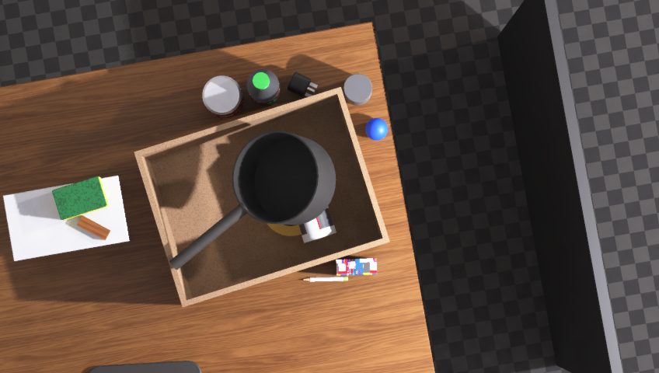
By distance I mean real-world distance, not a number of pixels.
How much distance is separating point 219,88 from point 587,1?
1284 mm

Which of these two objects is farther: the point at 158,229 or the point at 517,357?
the point at 517,357

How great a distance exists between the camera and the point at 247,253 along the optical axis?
376.8 cm

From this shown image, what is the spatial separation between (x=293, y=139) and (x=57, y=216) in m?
0.458

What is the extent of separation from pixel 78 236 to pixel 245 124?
0.371m

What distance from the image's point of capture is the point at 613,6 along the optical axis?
4.630 m

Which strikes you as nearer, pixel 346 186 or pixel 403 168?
pixel 346 186

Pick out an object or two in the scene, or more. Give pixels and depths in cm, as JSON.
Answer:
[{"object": "pencil", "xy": [326, 279], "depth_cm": 376.1}, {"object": "can", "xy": [223, 97], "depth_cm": 367.2}]

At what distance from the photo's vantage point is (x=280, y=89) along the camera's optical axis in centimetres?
372.3

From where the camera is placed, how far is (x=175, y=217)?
377.1 centimetres

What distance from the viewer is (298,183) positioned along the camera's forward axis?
3.632 m

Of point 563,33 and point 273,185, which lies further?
point 563,33

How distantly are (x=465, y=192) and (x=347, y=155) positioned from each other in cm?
89.1

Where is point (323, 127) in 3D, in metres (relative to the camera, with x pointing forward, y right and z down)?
(3.777, -0.011, -0.113)

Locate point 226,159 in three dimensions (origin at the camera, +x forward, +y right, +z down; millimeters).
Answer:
(3775, -199, -52)

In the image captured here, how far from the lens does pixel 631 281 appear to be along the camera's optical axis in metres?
4.606

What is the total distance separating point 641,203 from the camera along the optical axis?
4613 mm

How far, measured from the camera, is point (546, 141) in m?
4.012
